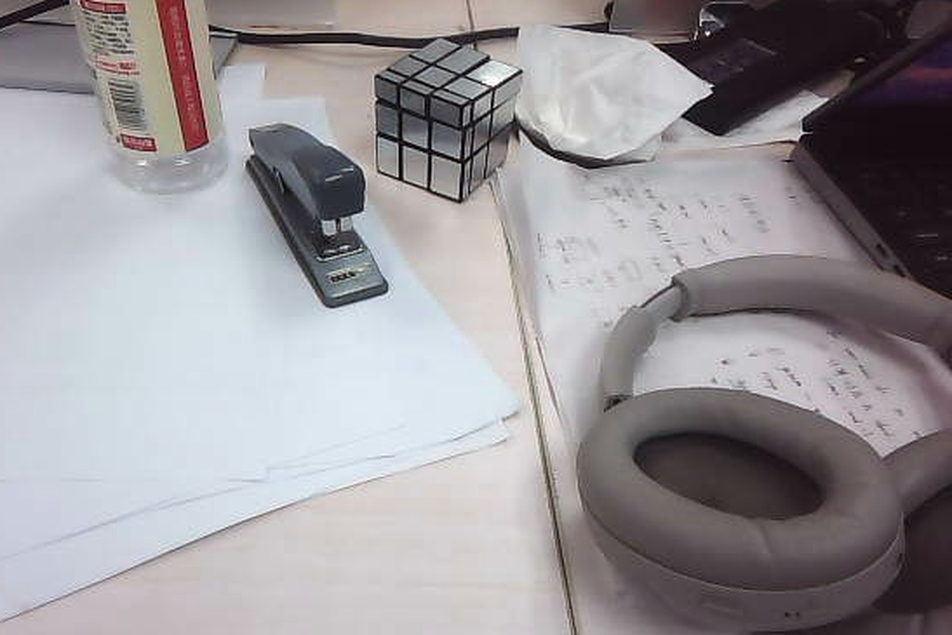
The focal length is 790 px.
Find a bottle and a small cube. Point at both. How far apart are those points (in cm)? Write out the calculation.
Bottle: at (138, 6), depth ≈ 36.7 cm
Small cube: at (448, 94), depth ≈ 40.7 cm
Gap across the image ≈ 14.7 cm
Depth gap = 40.7 - 36.7 = 4.0 cm
Distance = √(gap across the image² + depth gap²) = √(14.7² + 4.0²) = 15.2 cm
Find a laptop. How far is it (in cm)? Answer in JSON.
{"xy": [872, 153], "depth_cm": 44.4}
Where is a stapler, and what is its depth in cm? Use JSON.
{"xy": [312, 188], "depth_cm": 35.8}
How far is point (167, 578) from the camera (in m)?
0.277
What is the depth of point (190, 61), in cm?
39.7
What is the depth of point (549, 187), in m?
0.439
